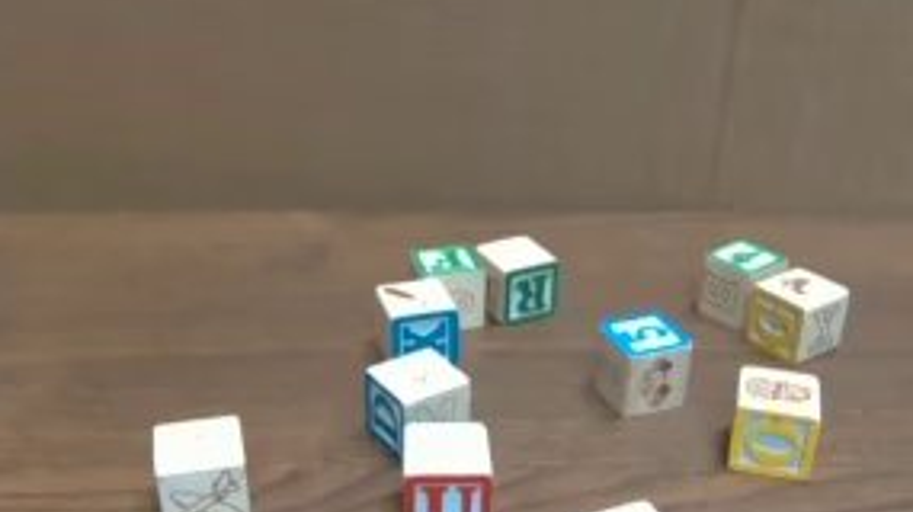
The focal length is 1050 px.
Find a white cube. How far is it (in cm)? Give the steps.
Location: (203, 462)
Opposite edges: (159, 482), (245, 469)
Span in pixels = sqrt((245 - 159)^2 + (482 - 469)^2) = 87 px
Actual span: about 2.9 cm
Depth = focal length * actual span / span in pixels = 1050 * 2.9 / 87 = 35.0 cm
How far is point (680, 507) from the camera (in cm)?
38.2
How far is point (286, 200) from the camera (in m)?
0.636
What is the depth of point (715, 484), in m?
0.394
